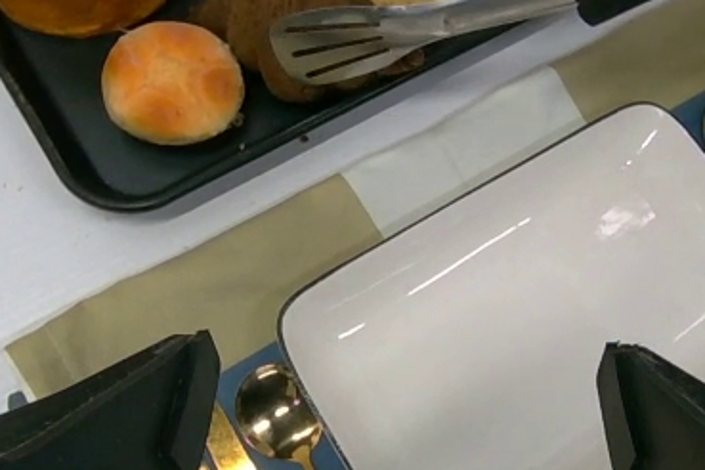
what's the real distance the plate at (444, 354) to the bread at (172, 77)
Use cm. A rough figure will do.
I'd say 19 centimetres.

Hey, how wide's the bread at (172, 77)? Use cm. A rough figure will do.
Maybe 7 centimetres.

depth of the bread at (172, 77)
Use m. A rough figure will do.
Approximately 0.36 metres.

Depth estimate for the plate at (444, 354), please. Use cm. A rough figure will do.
It's roughly 37 centimetres from the lens.

